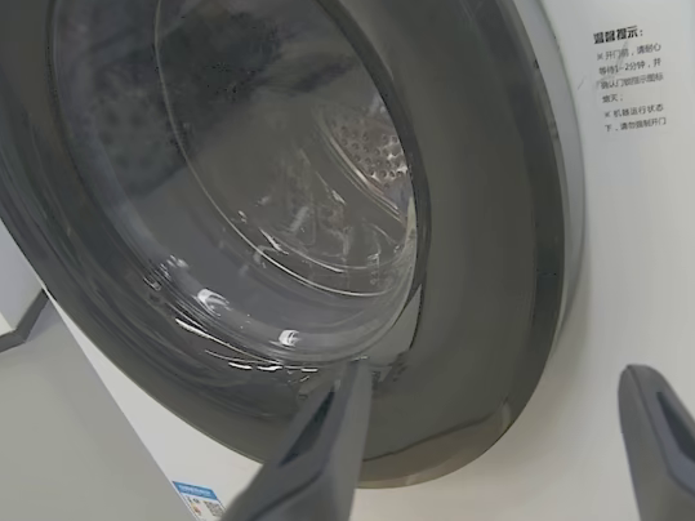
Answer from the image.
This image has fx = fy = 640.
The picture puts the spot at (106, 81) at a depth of 48.4 cm.
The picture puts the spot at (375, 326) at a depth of 45.1 cm.
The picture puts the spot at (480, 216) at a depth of 30.1 cm.
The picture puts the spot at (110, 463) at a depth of 102.5 cm.
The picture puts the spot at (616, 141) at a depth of 28.3 cm.
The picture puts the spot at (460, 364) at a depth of 35.6 cm.
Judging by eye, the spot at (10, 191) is 51.0 cm from the camera.
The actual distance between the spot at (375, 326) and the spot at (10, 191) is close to 28.4 cm.
